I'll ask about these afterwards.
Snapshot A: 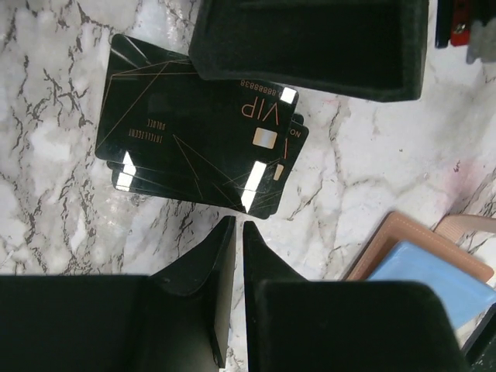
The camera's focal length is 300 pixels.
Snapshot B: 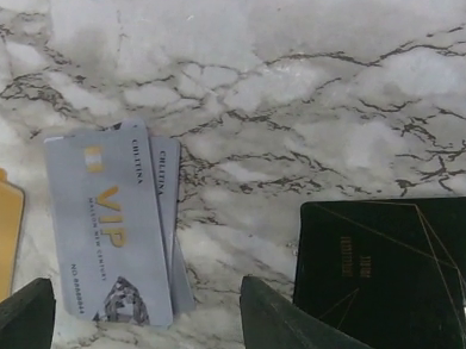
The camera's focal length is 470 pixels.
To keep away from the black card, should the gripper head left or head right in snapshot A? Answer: right
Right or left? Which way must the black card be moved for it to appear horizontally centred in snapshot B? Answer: left
